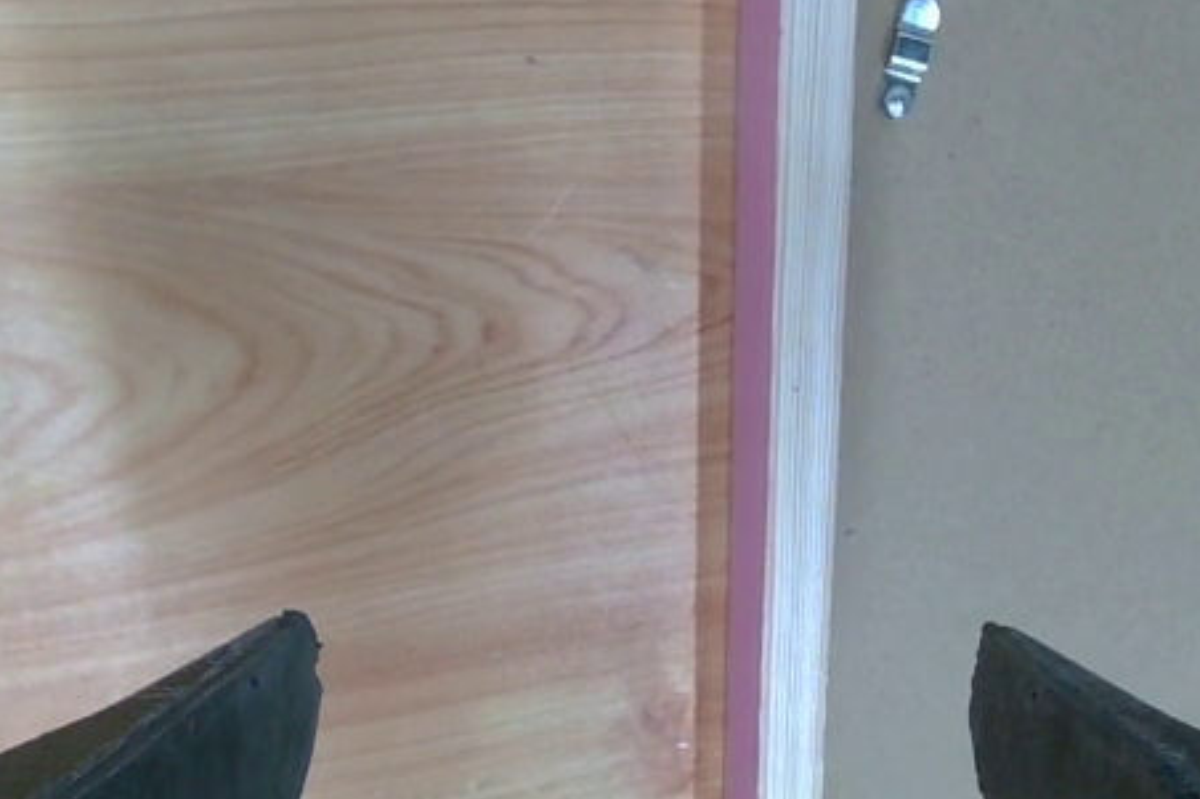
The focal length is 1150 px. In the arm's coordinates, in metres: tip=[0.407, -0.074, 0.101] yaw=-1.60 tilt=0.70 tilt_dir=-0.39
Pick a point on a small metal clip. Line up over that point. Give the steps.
Small metal clip: at (922, 9)
Going straight down, the gripper lands at: (512, 494)
Gap right in the image ≈ 0.080 m
Gap up in the image ≈ 0.096 m
Image right, in the arm's axes = (cos(yaw), sin(yaw)) = (cos(-1.60), sin(-1.60)) = (-0.029, -1.000)
Image up, in the arm's axes = (-sin(yaw), cos(yaw)) = (1.000, -0.029)
Move = gap right × image right + gap up × image up = 0.080 × (-0.029, -1.000) + 0.096 × (1.000, -0.029) = (0.094, -0.083) m
Goal = tip + move = (0.407, -0.074) + (0.094, -0.083) = (0.501, -0.157) m
Length of the move = √(0.094² + (-0.083)²) = 0.125 m
Lined up to begin with (within 0.02 m)? 0.125 ≥ 0.02, so no
